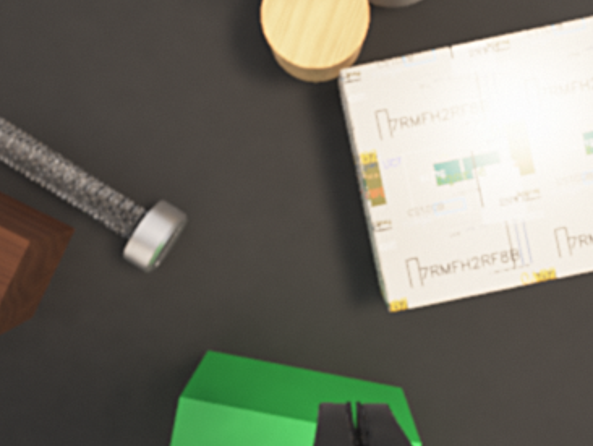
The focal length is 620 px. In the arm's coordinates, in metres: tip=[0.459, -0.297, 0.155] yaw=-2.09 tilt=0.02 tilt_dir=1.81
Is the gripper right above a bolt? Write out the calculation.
Bolt: at (88, 193)
Going straight down, the gripper lands at: (338, 292)
Gap right in the image ≈ -0.109 m
Gap up in the image ≈ 0.046 m
Image right, in the arm's axes = (cos(yaw), sin(yaw)) = (cos(-2.09), sin(-2.09)) = (-0.496, -0.868)
Image up, in the arm's axes = (-sin(yaw), cos(yaw)) = (0.868, -0.496)
Move = gap right × image right + gap up × image up = -0.109 × (-0.496, -0.868) + 0.046 × (0.868, -0.496) = (0.094, 0.072) m
Target = tip + move = (0.459, -0.297) + (0.094, 0.072) = (0.553, -0.225) m
Distance to move = √(0.094² + 0.072²) = 0.118 m
Lined up (within 0.02 m)? 0.118 ≥ 0.02, so no
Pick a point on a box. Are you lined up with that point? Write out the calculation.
Box: at (496, 162)
Going straight down, the gripper lands at: (338, 292)
Gap right in the image ≈ 0.062 m
Gap up in the image ≈ 0.061 m
Image right, in the arm's axes = (cos(yaw), sin(yaw)) = (cos(-2.09), sin(-2.09)) = (-0.496, -0.868)
Image up, in the arm's axes = (-sin(yaw), cos(yaw)) = (0.868, -0.496)
Move = gap right × image right + gap up × image up = 0.062 × (-0.496, -0.868) + 0.061 × (0.868, -0.496) = (0.022, -0.084) m
Target = tip + move = (0.459, -0.297) + (0.022, -0.084) = (0.481, -0.381) m
Distance to move = √(0.022² + (-0.084)²) = 0.087 m
Lined up (within 0.02 m)? 0.087 ≥ 0.02, so no
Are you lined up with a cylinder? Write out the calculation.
Cylinder: at (315, 20)
Going straight down, the gripper lands at: (338, 292)
Gap right in the image ≈ -0.011 m
Gap up in the image ≈ 0.117 m
Image right, in the arm's axes = (cos(yaw), sin(yaw)) = (cos(-2.09), sin(-2.09)) = (-0.496, -0.868)
Image up, in the arm's axes = (-sin(yaw), cos(yaw)) = (0.868, -0.496)
Move = gap right × image right + gap up × image up = -0.011 × (-0.496, -0.868) + 0.117 × (0.868, -0.496) = (0.107, -0.048) m
Target = tip + move = (0.459, -0.297) + (0.107, -0.048) = (0.566, -0.345) m
Distance to move = √(0.107² + (-0.048)²) = 0.117 m
Lined up (within 0.02 m)? 0.117 ≥ 0.02, so no
